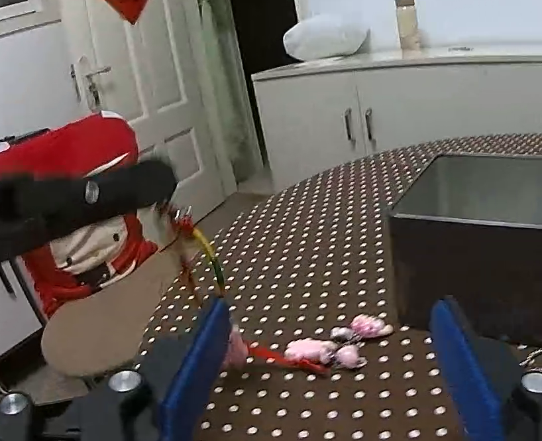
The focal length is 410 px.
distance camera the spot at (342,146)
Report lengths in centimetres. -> Looks like 122.3cm.
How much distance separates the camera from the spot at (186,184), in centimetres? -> About 221.5cm.
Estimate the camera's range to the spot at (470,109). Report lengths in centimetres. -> It's roughly 91.7cm from the lens.
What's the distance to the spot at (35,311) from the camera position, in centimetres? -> Looks like 126.2cm.
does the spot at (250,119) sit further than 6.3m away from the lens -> No.
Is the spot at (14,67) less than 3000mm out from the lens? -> Yes.
